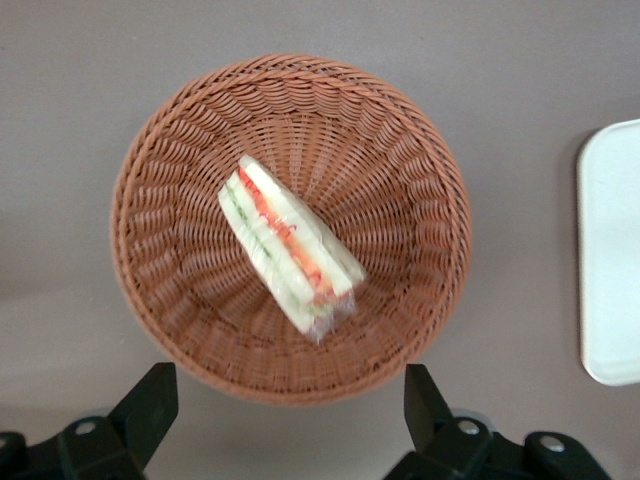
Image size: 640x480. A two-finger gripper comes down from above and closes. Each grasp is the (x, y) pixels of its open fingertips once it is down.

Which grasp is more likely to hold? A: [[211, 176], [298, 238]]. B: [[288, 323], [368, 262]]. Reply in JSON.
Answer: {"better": "B", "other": "finger_hits_object"}

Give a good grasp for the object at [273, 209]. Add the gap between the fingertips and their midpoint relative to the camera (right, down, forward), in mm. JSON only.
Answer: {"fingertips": [[260, 311], [353, 231]], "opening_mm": 88, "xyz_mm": [-12, 19, 270]}

